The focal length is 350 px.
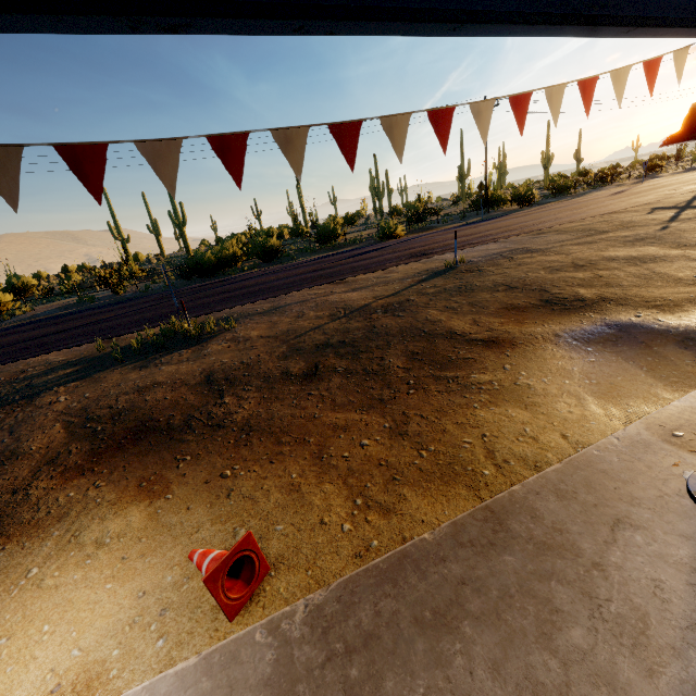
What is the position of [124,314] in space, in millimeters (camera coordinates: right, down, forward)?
(-8454, -1255, 13164)

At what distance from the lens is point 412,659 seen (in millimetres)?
1945

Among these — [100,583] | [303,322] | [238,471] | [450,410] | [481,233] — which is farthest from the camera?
[481,233]

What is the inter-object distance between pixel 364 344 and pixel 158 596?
4763mm

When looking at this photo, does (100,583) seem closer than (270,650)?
No

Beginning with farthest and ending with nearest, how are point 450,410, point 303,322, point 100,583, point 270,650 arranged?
point 303,322 > point 450,410 > point 100,583 > point 270,650

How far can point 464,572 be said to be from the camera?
235 cm

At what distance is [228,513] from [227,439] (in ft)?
4.21

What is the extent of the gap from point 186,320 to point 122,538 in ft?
20.7

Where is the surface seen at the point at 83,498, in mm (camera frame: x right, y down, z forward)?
(-2910, 1655, 3824)

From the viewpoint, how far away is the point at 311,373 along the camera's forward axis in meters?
5.93

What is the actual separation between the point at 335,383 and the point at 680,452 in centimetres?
397

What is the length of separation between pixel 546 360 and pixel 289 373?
13.3ft

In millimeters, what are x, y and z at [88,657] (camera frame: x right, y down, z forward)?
(-1780, 2124, 2389)

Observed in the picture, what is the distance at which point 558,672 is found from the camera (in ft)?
5.89

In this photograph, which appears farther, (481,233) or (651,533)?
(481,233)

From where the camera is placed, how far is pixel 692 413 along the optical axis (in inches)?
135

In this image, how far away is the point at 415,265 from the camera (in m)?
12.6

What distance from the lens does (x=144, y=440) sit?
15.6 feet

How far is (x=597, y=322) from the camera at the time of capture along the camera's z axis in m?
6.15

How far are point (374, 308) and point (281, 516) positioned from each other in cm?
613

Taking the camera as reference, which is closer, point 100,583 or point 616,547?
point 616,547

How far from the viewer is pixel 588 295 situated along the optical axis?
718 centimetres
